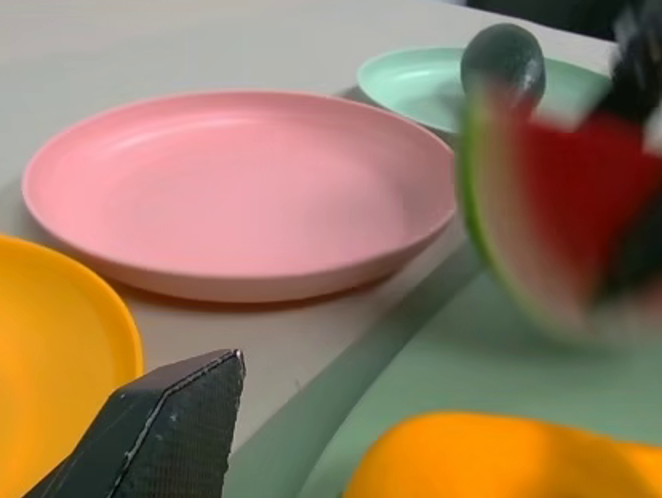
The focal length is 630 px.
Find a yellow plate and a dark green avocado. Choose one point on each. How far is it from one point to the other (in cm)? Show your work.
Yellow plate: at (13, 343), depth: about 20.6 cm
Dark green avocado: at (504, 55), depth: about 38.1 cm
Difference in the image plane: about 25.4 cm
Depth difference = 38.1 - 20.6 = 17.5 cm
Straight-line distance = sqrt(difference in the image plane^2 + depth difference^2) = sqrt(25.4^2 + 17.5^2) = 30.8 cm
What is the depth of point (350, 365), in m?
0.216
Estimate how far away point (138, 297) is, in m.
0.234
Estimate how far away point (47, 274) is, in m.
0.217
